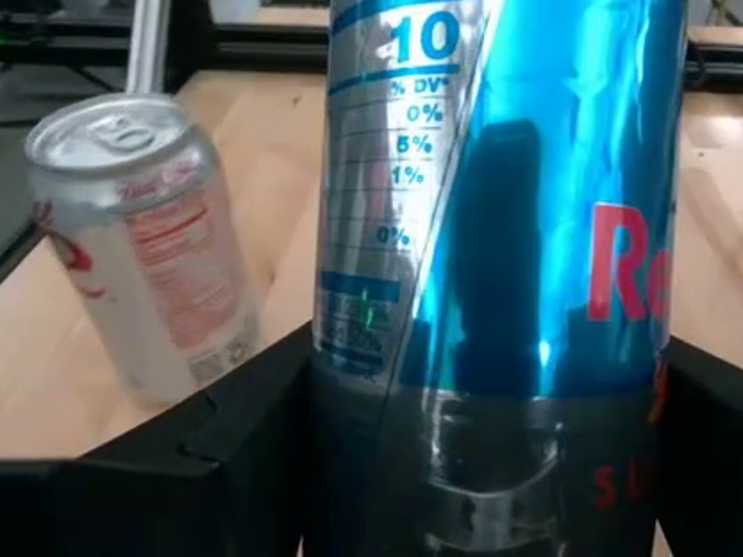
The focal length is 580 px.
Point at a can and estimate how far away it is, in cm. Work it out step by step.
Location: (127, 175)
Edge pixels: (70, 280), (228, 196)
Apparent span = √((228 - 70)² + (280 - 196)²) = 179 px
Real span ≈ 6.3 cm
Distance = focal length · real span / apparent span = 580 · 6.3 / 179 = 20.4 cm
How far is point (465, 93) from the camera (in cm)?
7.1
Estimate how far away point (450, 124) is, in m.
0.071
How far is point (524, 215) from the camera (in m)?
0.070
